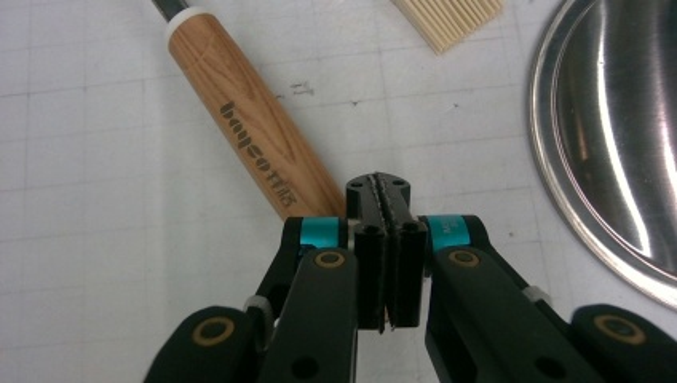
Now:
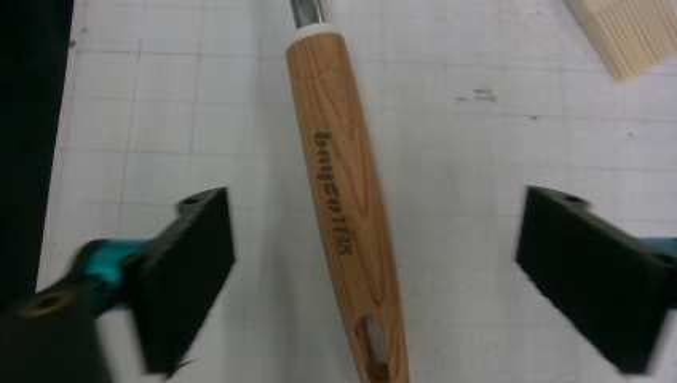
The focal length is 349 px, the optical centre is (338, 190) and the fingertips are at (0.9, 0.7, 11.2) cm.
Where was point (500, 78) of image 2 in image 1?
[317, 70]
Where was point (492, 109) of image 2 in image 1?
[311, 101]
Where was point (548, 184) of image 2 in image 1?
[374, 168]
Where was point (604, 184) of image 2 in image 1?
[431, 160]
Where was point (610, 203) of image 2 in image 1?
[439, 178]
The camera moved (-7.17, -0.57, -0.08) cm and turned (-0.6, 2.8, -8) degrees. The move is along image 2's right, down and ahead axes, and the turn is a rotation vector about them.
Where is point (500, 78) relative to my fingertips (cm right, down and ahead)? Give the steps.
Match in image 1: (317, 70)
Lens distortion: small
Corrected for the turn = (317, 70) rotated by (0.6, -2.8, 8) degrees = (317, 63)
Parallax in x = 317 - 500 = -183 px
Pixels from centre = 317 - 338 = -21 px
Depth = (focal length * move right - pixels from centre * move ahead) / parallax = (349 * (-7.17) - (-21) * (-0.08)) / (-183) = (-2502.33 - 1.68) / (-183) = -2504.01 / (-183) = 13.7 cm
Right of the camera = (x - centre x) * depth / focal length = (500 - 338) * 13.7 / 349 = 6.4 cm
Down from the camera = (y - centre y) * depth / focal length = (78 - 190) * 13.7 / 349 = -4.4 cm
From the fingertips = (right, down, depth) - fingertips = (6.4, -4.4, 13.7) - (0.9, 0.7, 11.2) = (5.5, -5.1, 2.5) cm
Would closing now pinch that exact spot? no
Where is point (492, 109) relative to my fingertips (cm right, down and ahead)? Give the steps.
Match in image 1: (311, 101)
Lens distortion: small
Corrected for the turn = (311, 101) rotated by (0.6, -2.8, 8) degrees = (307, 93)
Parallax in x = 307 - 492 = -185 px
Pixels from centre = 307 - 338 = -31 px
Depth = (focal length * move right - pixels from centre * move ahead) / parallax = (349 * (-7.17) - (-31) * (-0.08)) / (-185) = (-2502.33 - 2.48) / (-185) = -2504.81 / (-185) = 13.5 cm
Right of the camera = (x - centre x) * depth / focal length = (492 - 338) * 13.5 / 349 = 6.0 cm
Down from the camera = (y - centre y) * depth / focal length = (109 - 190) * 13.5 / 349 = -3.1 cm
From the fingertips = (right, down, depth) - fingertips = (6.0, -3.1, 13.5) - (0.9, 0.7, 11.2) = (5.1, -3.8, 2.3) cm
Would closing now pinch that exact spot? no
